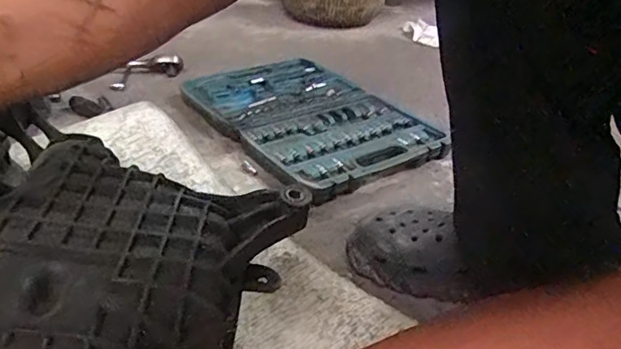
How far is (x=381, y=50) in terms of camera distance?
1250mm

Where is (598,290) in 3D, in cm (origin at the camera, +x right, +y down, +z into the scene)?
(9.3, 3.7, 17.0)

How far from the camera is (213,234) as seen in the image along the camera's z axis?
1.131ft

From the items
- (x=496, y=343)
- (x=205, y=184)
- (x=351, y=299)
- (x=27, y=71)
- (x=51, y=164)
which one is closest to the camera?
(x=496, y=343)

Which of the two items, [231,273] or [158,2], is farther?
[231,273]

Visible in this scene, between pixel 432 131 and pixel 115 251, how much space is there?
1.979 feet

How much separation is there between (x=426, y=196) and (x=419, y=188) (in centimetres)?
2.1

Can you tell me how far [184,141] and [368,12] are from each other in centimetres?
84.5

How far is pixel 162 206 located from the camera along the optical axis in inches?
14.16

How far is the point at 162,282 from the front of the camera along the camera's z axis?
31.0cm

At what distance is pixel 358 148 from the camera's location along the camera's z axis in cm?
76.2

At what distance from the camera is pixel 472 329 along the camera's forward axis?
0.17m

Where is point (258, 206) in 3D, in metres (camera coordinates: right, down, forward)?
(-0.036, 0.022, 0.367)

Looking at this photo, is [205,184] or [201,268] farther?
[205,184]

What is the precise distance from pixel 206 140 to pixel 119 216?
468 mm

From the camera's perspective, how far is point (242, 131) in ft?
2.56

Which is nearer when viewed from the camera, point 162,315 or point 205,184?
point 162,315

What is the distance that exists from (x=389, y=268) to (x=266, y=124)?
35.6cm

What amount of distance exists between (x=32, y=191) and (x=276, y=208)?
16.3cm

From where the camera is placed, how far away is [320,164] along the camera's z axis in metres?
0.71

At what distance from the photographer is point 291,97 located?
899 mm

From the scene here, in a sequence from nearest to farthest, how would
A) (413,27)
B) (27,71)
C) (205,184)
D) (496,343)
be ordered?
(496,343)
(27,71)
(205,184)
(413,27)

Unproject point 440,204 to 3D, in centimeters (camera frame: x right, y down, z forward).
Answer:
(17.1, 3.9, 69.1)
